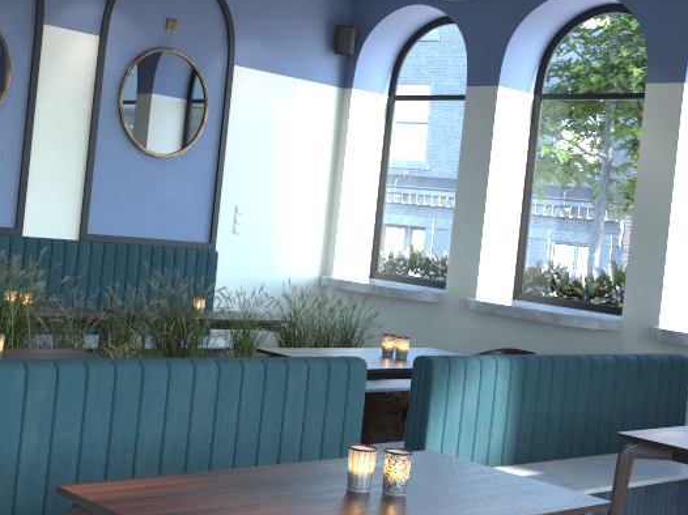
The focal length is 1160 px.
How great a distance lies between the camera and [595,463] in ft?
18.7

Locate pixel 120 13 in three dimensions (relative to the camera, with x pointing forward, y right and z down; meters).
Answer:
(8.63, -1.68, -1.84)

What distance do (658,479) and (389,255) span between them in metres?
5.29

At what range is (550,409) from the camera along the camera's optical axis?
5581 mm

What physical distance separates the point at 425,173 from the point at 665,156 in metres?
2.64

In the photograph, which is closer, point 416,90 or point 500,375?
point 500,375

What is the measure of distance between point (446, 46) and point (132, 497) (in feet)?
25.8

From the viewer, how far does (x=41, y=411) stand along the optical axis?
360cm

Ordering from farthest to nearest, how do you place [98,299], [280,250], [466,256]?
[280,250], [466,256], [98,299]

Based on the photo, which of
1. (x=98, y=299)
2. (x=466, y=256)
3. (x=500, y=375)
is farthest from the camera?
(x=466, y=256)

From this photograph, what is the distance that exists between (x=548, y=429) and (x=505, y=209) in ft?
13.1

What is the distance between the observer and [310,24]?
10.0 meters

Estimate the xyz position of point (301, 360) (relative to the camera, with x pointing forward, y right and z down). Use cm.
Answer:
(442, -16, 39)

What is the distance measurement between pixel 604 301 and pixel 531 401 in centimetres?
370

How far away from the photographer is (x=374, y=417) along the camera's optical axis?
737cm

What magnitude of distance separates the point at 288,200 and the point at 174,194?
4.04 ft

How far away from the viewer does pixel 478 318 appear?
30.2 feet

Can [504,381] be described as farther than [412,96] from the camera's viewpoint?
No

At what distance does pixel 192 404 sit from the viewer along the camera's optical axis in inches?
159

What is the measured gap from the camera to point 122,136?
28.7 ft

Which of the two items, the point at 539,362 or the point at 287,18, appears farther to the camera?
the point at 287,18

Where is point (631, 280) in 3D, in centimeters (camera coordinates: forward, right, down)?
(826, 201, 16)

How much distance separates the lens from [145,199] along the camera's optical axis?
8966mm
